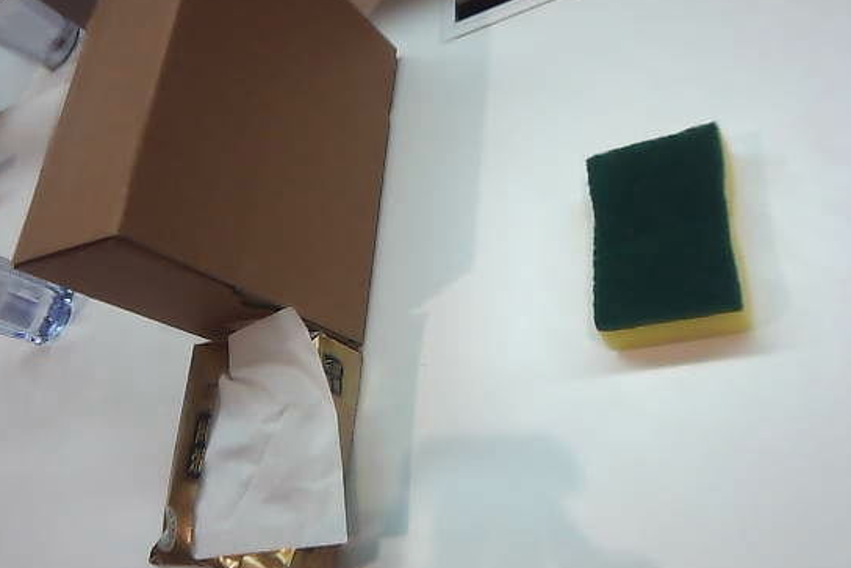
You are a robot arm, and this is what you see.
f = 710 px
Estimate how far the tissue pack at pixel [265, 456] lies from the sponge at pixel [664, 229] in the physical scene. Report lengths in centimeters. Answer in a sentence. Measured point to point, the sponge at pixel [664, 229] and the tissue pack at pixel [265, 456] are 24.4cm apart.
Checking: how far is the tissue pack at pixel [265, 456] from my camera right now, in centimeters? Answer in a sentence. The tissue pack at pixel [265, 456] appears at a camera distance of 39.1cm.
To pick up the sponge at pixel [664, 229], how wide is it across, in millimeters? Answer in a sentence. A grasp on the sponge at pixel [664, 229] requires a jaw opening of about 67mm.
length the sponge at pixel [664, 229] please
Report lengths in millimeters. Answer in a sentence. A ruler laid along the sponge at pixel [664, 229] would read about 107mm.
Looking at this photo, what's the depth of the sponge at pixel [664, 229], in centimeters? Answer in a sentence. From the lens, the sponge at pixel [664, 229] is about 35.3cm away.
